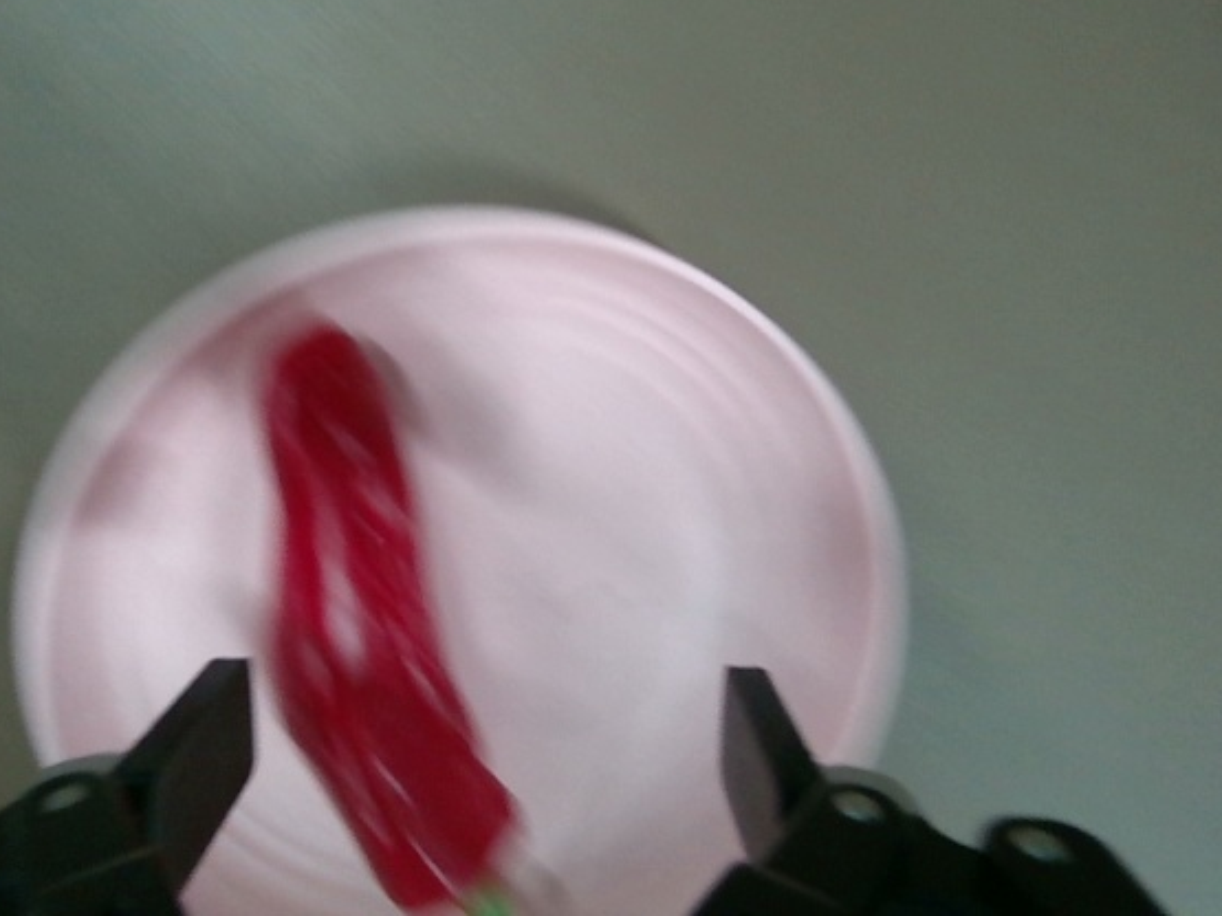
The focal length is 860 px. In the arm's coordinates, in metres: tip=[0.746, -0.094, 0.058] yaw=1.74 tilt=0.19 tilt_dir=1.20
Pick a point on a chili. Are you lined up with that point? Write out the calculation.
Chili: at (371, 633)
Where the gripper would land: (469, 616)
Gap right in the picture ≈ -0.023 m
Gap up in the picture ≈ 0.008 m
Picture right, in the arm's axes = (cos(yaw), sin(yaw)) = (cos(1.74), sin(1.74)) = (-0.168, 0.986)
Picture up, in the arm's axes = (-sin(yaw), cos(yaw)) = (-0.986, -0.168)
Move = gap right × picture right + gap up × picture up = -0.023 × (-0.168, 0.986) + 0.008 × (-0.986, -0.168) = (-0.004, -0.024) m
Goal = tip + move = (0.746, -0.094) + (-0.004, -0.024) = (0.742, -0.118) m
Length of the move = √((-0.004)² + (-0.024)²) = 0.024 m
Lined up (within 0.02 m)? 0.024 ≥ 0.02, so no
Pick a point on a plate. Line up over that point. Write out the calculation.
Plate: at (666, 518)
Where the gripper would land: (469, 616)
Gap right in the picture ≈ 0.049 m
Gap up in the picture ≈ 0.023 m
Picture right, in the arm's axes = (cos(yaw), sin(yaw)) = (cos(1.74), sin(1.74)) = (-0.168, 0.986)
Picture up, in the arm's axes = (-sin(yaw), cos(yaw)) = (-0.986, -0.168)
Move = gap right × picture right + gap up × picture up = 0.049 × (-0.168, 0.986) + 0.023 × (-0.986, -0.168) = (-0.031, 0.044) m
Goal = tip + move = (0.746, -0.094) + (-0.031, 0.044) = (0.715, -0.050) m
Length of the move = √((-0.031)² + 0.044²) = 0.054 m
Lined up before the move (within 0.02 m)? 0.054 ≥ 0.02, so no
